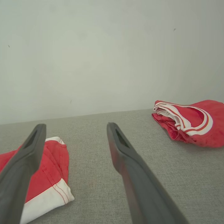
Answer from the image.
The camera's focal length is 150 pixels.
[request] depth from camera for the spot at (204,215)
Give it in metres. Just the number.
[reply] 0.186
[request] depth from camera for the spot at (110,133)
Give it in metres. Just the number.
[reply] 0.102
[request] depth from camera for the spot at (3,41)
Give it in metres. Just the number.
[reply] 0.496
